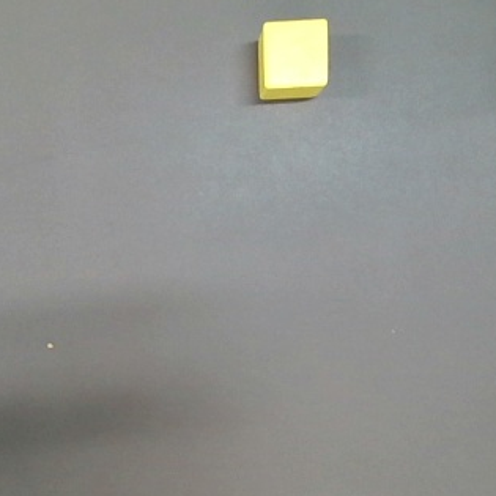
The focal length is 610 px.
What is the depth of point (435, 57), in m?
0.506
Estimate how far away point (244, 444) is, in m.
0.571
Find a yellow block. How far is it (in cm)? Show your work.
Location: (292, 44)
Opposite edges: (259, 59), (328, 59)
Size in pixels = 328 - 259 = 69 px
True size ≈ 5.3 cm
Distance = focal length × true size / size in pixels = 610 × 5.3 / 69 = 46.9 cm
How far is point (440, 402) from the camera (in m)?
0.560
